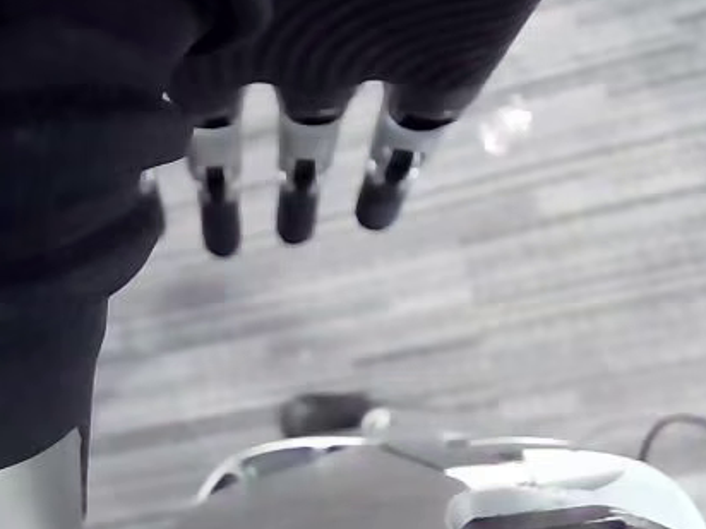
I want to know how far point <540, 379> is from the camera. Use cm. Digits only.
56.1
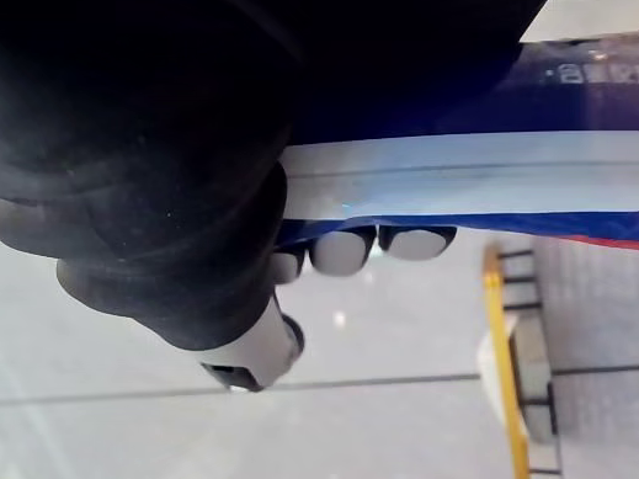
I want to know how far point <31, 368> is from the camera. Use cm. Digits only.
81.5
